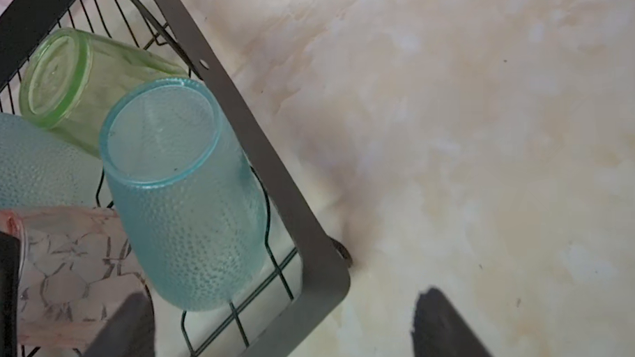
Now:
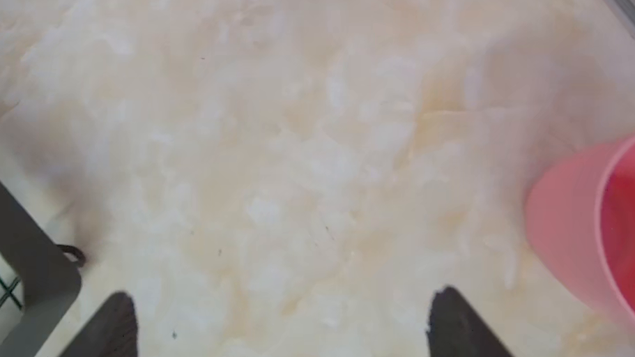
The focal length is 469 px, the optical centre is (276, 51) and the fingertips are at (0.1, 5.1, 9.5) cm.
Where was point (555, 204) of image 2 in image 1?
out of view
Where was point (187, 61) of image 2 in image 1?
[484, 63]
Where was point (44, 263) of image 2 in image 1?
[319, 251]
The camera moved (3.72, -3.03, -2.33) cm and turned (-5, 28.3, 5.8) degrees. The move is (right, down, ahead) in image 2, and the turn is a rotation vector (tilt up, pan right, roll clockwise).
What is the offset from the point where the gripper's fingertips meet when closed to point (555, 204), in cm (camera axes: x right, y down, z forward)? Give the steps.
In image 1: out of view, so can't triangulate
Depth ≈ 21.1 cm
Right of the camera ≈ 12.6 cm
Down from the camera ≈ 6.4 cm
Offset = (right, down, depth) - fingertips = (12.6, 6.4, 21.1) - (0.1, 5.1, 9.5) = (12.5, 1.3, 11.6) cm
If I closed now, would that point be between the fingertips? no
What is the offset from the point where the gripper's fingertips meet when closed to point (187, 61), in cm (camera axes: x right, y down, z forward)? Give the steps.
In image 1: (484, 63)
Lens distortion: small
With the camera's turn undone = (484, 63) rotated by (5, -28.3, -5.8) degrees = (239, 14)
Parallax in x = 239 - 187 = 52 px
Pixels from centre = 239 - 276 = -37 px
Depth = (focal length × move right - pixels from centre × move ahead) / parallax = (469 × 3.72 - (-37) × (-2.33)) / 52 = (1744.68 - 86.21) / 52 = 1658.47 / 52 = 31.9 cm
Right of the camera = (x - centre x) × depth / focal length = (187 - 276) × 31.9 / 469 = -6.1 cm
Down from the camera = (y - centre y) × depth / focal length = (61 - 51) × 31.9 / 469 = 0.7 cm
Offset = (right, down, depth) - fingertips = (-6.1, 0.7, 31.9) - (0.1, 5.1, 9.5) = (-6.2, -4.4, 22.4) cm
If I closed now, would that point be between the fingertips? no
